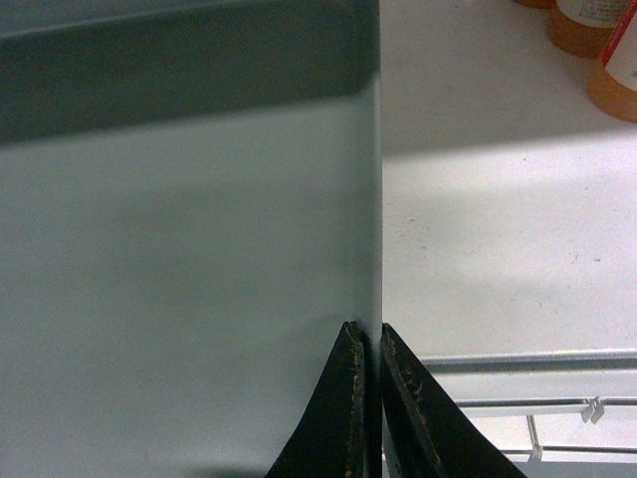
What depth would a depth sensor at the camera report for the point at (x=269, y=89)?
5.6 inches
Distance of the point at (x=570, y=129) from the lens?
10.0 inches
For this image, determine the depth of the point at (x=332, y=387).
3.0 inches
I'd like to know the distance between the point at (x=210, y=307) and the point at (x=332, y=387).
2.1 inches
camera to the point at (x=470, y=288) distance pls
8.5 inches
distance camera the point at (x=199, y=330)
4.5 inches
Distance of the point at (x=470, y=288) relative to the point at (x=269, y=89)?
5.7 inches
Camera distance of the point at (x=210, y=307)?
4.5 inches
